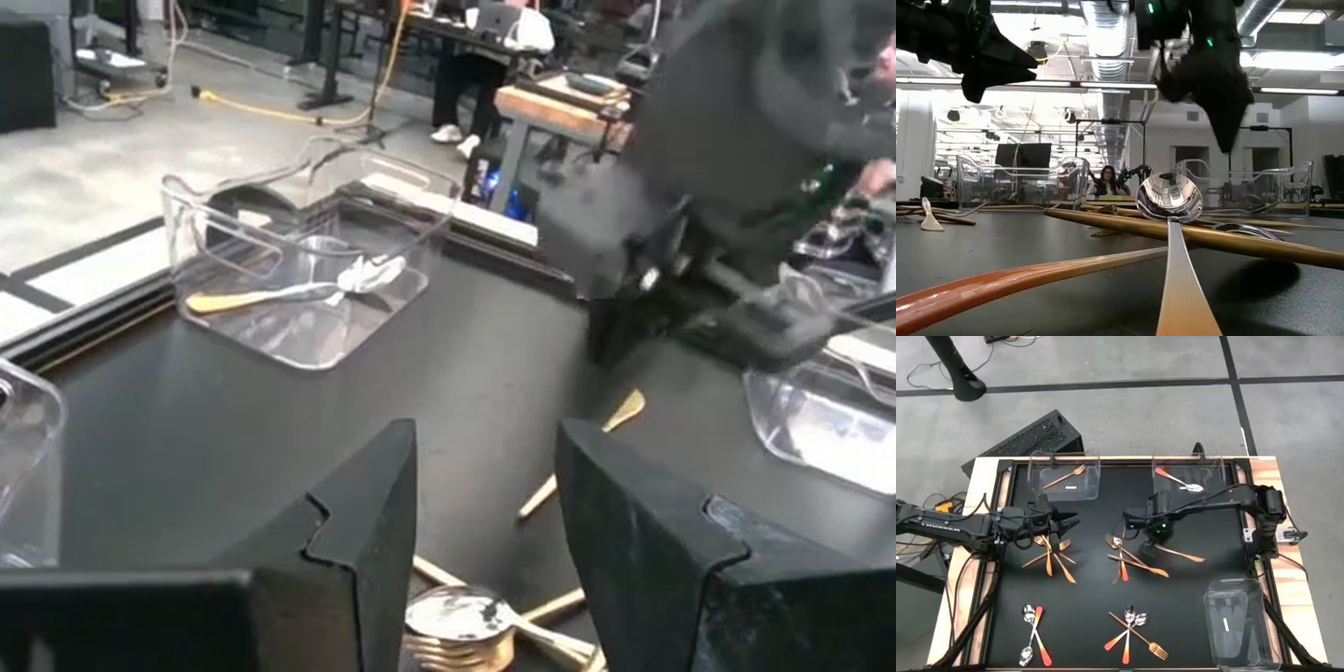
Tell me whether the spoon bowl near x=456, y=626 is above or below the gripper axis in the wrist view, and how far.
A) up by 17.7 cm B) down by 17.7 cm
B
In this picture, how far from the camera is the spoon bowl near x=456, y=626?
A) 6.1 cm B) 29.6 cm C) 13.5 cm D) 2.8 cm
B
